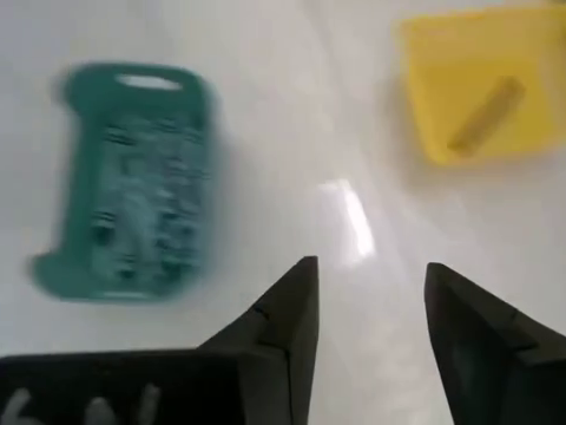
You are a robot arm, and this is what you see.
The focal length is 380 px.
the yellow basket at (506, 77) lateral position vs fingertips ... right by 13.9 centimetres
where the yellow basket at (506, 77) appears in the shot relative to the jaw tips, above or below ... above
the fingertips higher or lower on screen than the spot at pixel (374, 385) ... higher
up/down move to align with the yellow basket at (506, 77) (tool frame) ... up by 5.2 centimetres
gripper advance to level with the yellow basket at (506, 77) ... 26.0 centimetres
